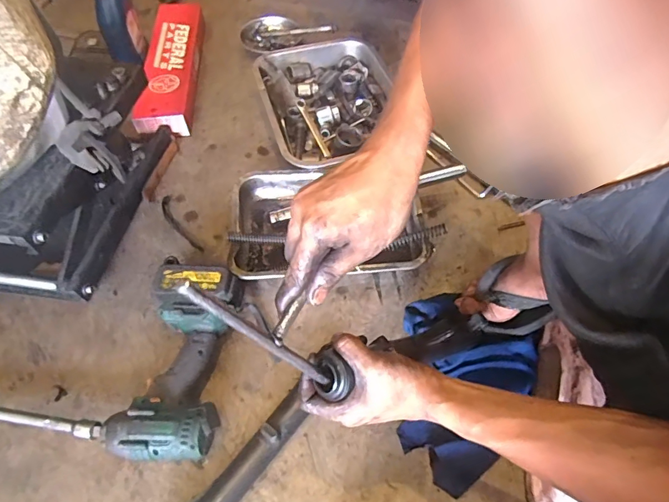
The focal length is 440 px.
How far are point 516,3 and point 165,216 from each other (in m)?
0.691

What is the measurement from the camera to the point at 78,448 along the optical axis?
0.590 m

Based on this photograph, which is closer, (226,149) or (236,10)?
(226,149)

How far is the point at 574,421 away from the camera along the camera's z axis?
310 millimetres

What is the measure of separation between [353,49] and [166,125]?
0.438 m

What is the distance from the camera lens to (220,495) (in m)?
0.524

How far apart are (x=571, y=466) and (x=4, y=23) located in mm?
371

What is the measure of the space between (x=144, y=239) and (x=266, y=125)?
34.0cm

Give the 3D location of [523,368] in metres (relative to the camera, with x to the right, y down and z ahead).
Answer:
(0.262, 0.162, 0.596)

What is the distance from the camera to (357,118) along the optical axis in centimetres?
88.1

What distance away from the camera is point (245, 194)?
0.797 metres

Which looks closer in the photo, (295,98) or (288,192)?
(288,192)

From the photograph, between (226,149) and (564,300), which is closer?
(564,300)

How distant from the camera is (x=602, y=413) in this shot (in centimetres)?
31.0

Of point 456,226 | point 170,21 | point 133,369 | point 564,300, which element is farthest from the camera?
point 170,21

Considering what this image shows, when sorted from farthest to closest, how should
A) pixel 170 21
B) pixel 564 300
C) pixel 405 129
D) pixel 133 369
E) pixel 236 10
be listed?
pixel 236 10
pixel 170 21
pixel 133 369
pixel 564 300
pixel 405 129

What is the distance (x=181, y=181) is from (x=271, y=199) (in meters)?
0.194

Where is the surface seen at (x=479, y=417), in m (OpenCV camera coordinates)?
(0.118, 0.135, 0.351)

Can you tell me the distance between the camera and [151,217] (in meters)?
0.812

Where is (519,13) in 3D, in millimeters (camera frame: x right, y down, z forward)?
(100, -128, 233)

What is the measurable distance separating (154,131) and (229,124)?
0.492ft

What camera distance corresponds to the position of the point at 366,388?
0.388m

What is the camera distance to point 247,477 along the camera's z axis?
0.537 meters
